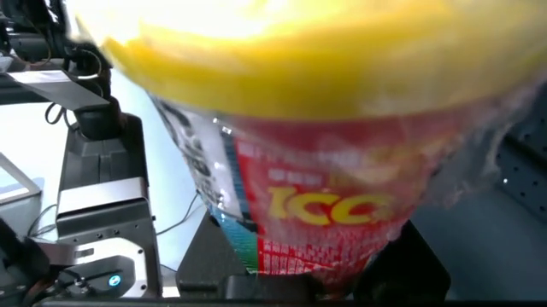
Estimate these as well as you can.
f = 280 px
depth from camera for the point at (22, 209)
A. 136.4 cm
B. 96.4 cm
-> A
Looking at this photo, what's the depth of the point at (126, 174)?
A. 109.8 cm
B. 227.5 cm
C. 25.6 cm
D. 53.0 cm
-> D
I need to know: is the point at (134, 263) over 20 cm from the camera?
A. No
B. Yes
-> B
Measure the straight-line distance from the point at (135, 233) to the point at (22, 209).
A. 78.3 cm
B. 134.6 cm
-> B
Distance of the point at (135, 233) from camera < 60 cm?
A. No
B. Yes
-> B
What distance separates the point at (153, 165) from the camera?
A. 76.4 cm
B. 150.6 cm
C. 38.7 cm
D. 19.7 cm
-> B
